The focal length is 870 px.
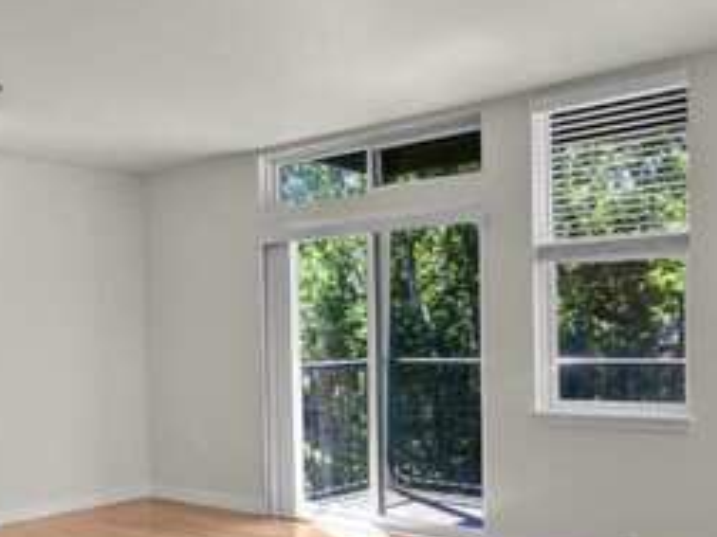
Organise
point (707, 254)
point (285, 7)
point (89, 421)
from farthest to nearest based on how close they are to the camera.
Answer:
point (89, 421) → point (707, 254) → point (285, 7)

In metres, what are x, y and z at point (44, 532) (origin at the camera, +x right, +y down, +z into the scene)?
(-2.10, 1.77, 5.61)

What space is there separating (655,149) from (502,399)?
1.57 m

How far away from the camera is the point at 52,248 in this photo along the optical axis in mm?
6420

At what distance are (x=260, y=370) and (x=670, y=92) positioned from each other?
10.7 feet

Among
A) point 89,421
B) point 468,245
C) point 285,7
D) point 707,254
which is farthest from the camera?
point 89,421

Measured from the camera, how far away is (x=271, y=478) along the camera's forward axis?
6104 millimetres

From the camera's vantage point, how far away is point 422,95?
4979 millimetres

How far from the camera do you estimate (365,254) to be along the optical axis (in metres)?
5.84

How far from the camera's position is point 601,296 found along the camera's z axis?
4678 mm

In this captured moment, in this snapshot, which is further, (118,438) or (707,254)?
(118,438)

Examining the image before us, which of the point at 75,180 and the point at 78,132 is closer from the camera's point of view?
the point at 78,132

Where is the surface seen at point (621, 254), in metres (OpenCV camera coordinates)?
(1.37, -0.06, 4.60)

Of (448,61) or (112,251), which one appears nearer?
(448,61)

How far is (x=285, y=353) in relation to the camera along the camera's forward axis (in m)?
6.18

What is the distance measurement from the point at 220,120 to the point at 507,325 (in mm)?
2151

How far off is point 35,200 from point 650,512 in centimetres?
467

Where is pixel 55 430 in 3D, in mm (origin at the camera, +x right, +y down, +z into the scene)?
(-2259, 1215, 6318)

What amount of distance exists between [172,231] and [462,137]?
2.64 m

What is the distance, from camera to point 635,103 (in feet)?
15.2

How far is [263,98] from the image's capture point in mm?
4933

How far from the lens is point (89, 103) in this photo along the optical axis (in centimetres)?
493

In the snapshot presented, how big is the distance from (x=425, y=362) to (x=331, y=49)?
2.18 m
